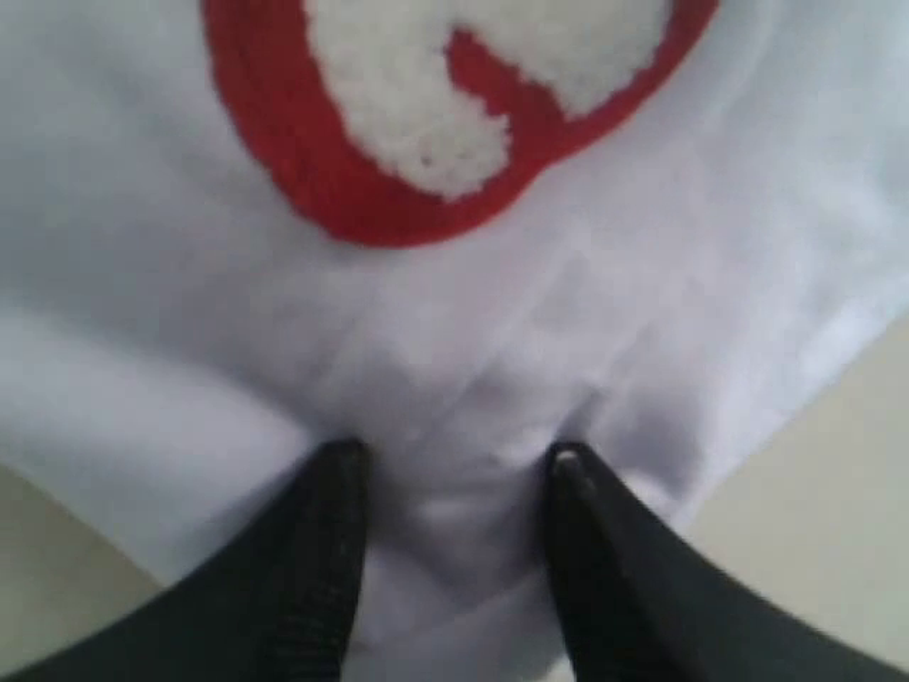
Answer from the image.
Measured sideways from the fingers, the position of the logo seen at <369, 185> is 12 millimeters left.
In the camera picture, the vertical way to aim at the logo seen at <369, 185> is up.
